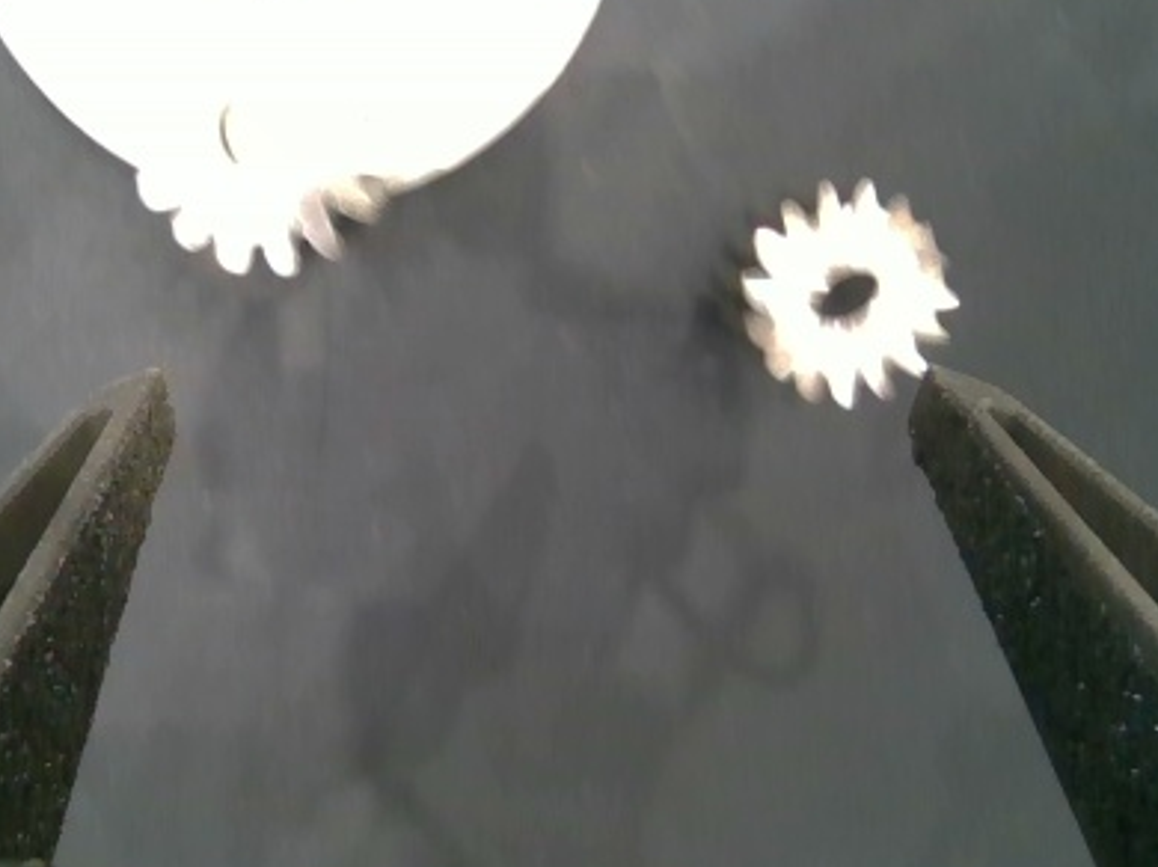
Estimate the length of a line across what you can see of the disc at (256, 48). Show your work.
Real span ≈ 12.1 cm
Edges: (10, 48), (574, 48)
Apparent span = 574 - 10 = 564 px
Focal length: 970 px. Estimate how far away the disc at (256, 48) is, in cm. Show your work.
Depth = focal length × real span / apparent span = 970 × 12.1 / 564 = 20.8 cm
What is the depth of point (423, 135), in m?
0.21
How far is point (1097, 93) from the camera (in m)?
0.21
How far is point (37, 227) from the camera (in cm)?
22.2
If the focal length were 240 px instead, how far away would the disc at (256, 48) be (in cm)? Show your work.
Depth = focal length × real span / apparent span = 240 × 12.1 / 564 = 5.1 cm
